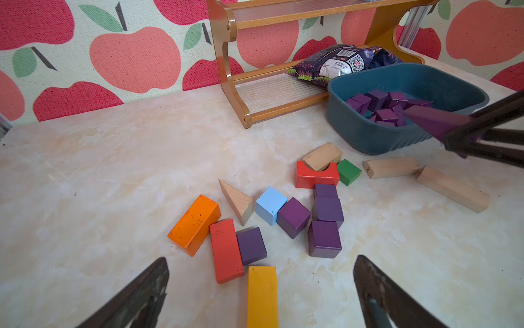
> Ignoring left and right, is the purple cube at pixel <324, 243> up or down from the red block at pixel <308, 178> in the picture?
Down.
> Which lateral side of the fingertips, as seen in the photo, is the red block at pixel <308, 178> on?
Right.
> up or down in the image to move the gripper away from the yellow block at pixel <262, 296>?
Up.
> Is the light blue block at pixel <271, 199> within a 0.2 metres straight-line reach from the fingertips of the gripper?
Yep.
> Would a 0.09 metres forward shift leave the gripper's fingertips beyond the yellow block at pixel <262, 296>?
Yep.
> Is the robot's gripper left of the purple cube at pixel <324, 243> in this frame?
Yep.
